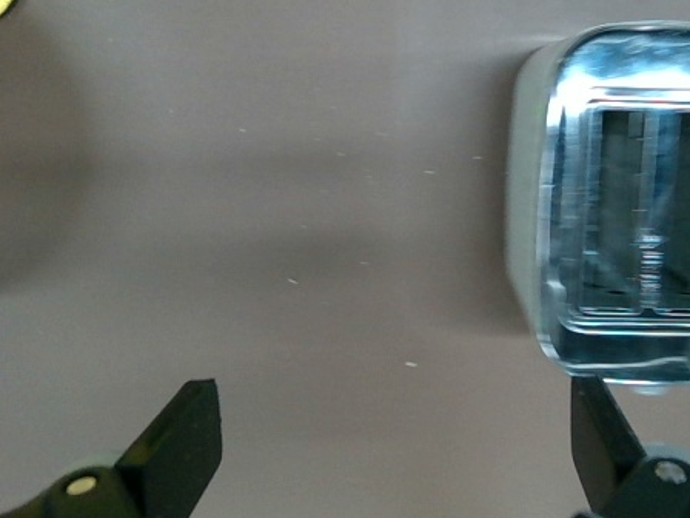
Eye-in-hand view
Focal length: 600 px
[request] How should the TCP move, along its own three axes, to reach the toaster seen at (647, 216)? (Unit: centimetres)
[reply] The fingertips need to go 15.6 cm to the right, 0.1 cm up and 23.7 cm forward.
